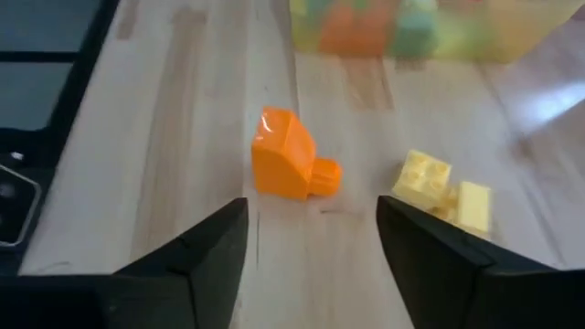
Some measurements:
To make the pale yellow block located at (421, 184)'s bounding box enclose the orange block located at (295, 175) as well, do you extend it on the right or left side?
left
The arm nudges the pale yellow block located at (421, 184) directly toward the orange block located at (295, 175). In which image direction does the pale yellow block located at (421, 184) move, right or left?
left
